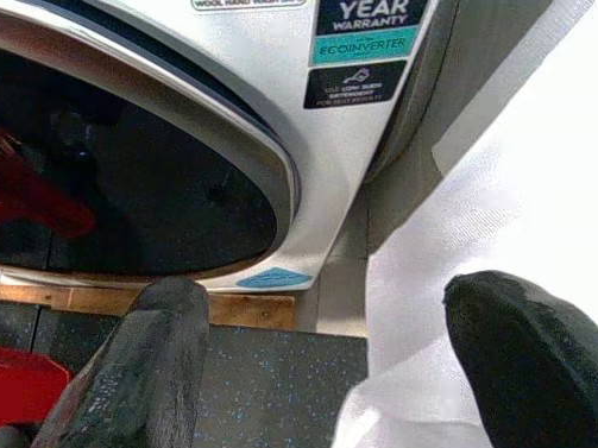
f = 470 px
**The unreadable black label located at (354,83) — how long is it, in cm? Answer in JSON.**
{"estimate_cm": 4.6}

